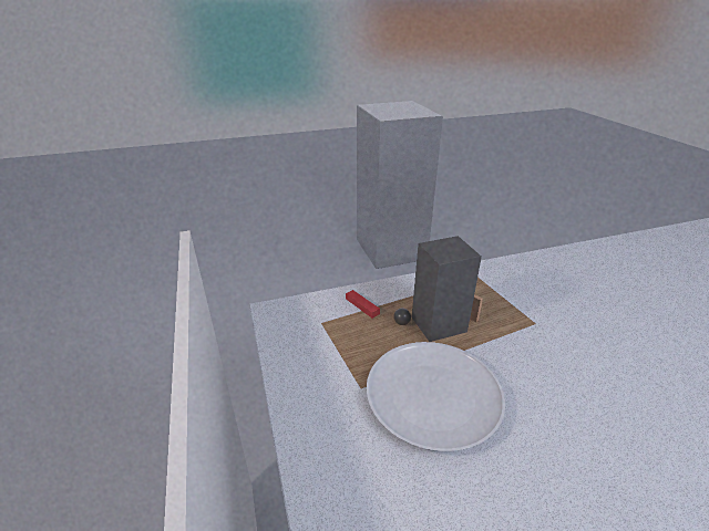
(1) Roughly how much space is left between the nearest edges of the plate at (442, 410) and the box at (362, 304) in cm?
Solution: Approximately 12.6 cm
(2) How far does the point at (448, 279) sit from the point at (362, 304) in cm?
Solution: Approximately 24.6 cm
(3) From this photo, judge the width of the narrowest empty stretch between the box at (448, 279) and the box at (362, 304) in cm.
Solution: Approximately 7.6 cm
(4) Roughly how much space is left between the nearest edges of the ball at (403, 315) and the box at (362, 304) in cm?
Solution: Approximately 4.0 cm
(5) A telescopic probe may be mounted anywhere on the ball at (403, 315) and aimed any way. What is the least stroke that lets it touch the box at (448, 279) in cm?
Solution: Approximately 1.1 cm
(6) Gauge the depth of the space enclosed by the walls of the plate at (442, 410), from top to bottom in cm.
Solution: Approximately 1.8 cm
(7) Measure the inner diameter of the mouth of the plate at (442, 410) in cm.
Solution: Approximately 24.9 cm
